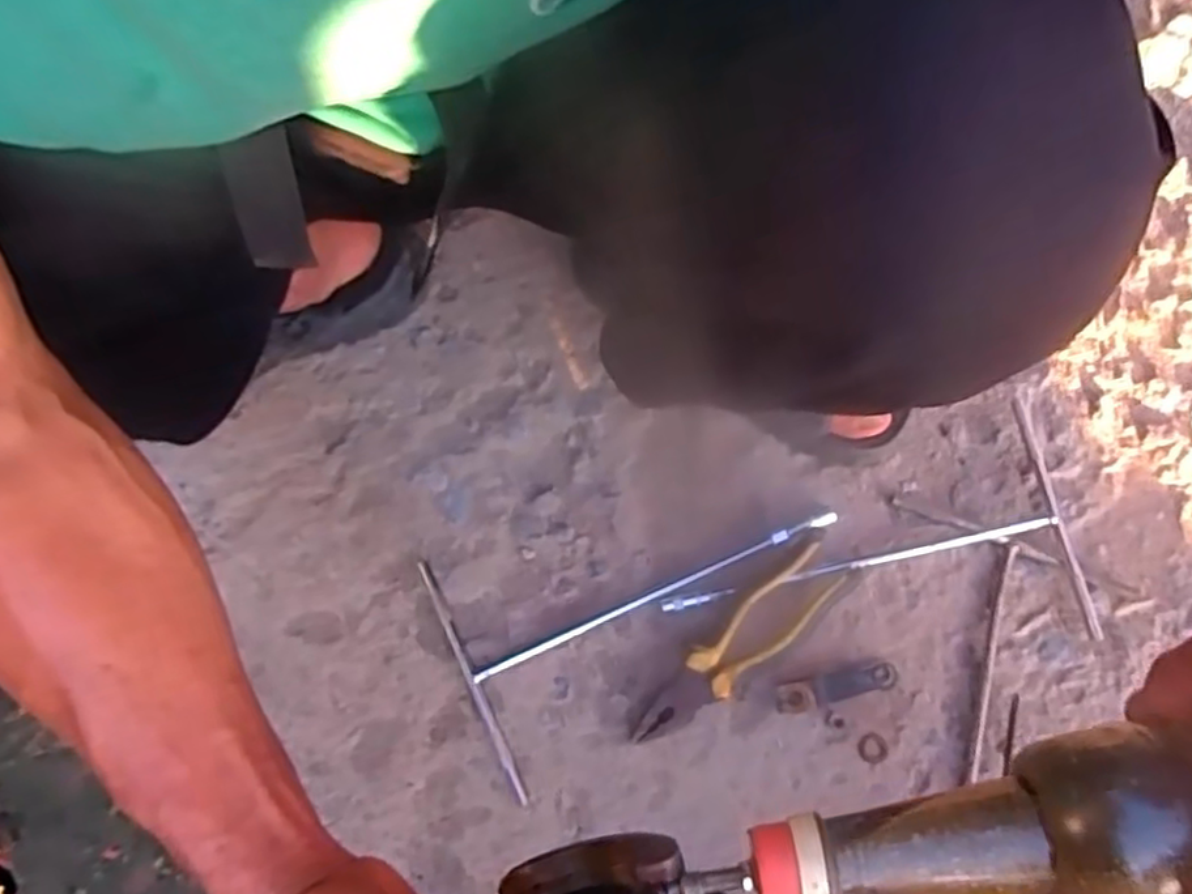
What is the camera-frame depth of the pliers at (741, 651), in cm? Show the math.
Edges: (822, 541), (629, 735)
Real size across the view: about 19.1 cm
Size in the image = sqrt((822 - 629)^2 + (735 - 541)^2) = 274 px
Focal length: about 820 px
Depth = focal length * real size / size in the image = 820 * 19.1 / 274 = 57.2 cm
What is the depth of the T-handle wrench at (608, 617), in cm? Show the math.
Edges: (418, 570), (838, 520)
Real size across the view: about 30.3 cm
Size in the image = sqrt((838 - 418)^2 + (570 - 520)^2) = 423 px
Depth = focal length * real size / size in the image = 820 * 30.3 / 423 = 58.7 cm
